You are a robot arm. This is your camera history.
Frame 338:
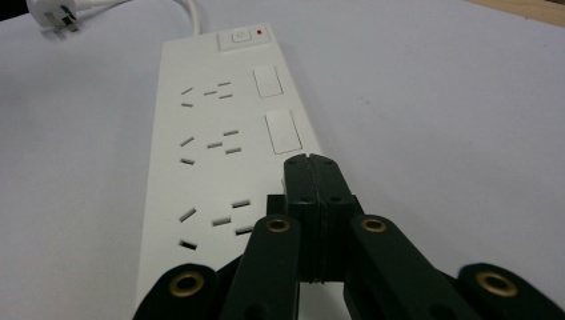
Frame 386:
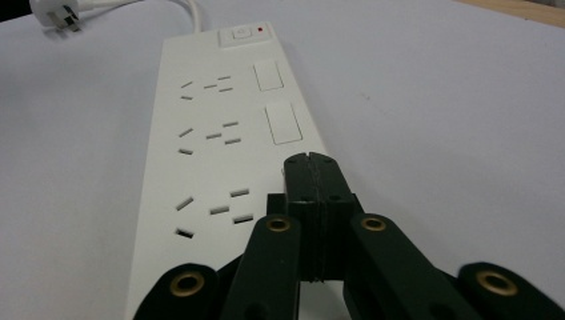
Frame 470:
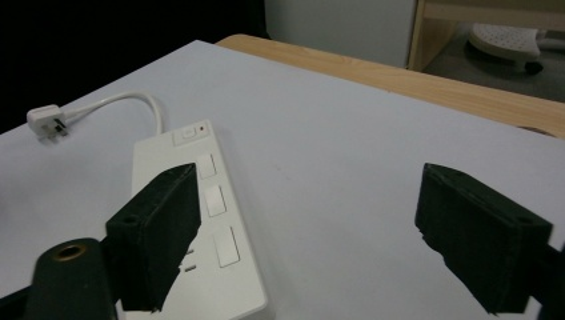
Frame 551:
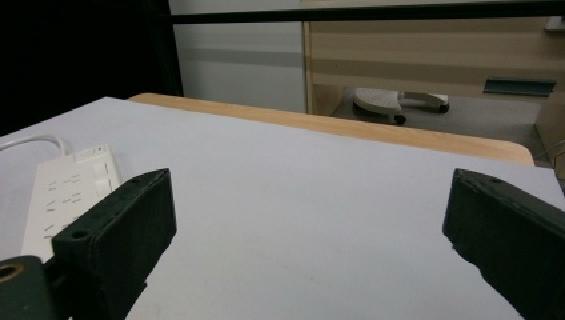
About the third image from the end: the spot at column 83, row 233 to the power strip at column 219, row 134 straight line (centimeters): 8
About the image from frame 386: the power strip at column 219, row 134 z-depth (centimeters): 15
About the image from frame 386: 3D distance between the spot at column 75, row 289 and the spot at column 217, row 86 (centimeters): 12
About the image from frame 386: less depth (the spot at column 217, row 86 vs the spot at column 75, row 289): spot at column 75, row 289
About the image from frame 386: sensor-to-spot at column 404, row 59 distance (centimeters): 22
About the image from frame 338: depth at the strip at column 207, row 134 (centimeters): 15
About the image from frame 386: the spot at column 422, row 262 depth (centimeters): 6
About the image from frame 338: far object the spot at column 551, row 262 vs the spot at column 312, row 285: spot at column 551, row 262
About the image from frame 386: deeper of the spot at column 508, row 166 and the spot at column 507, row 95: spot at column 507, row 95
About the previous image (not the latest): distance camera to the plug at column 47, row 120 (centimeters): 37
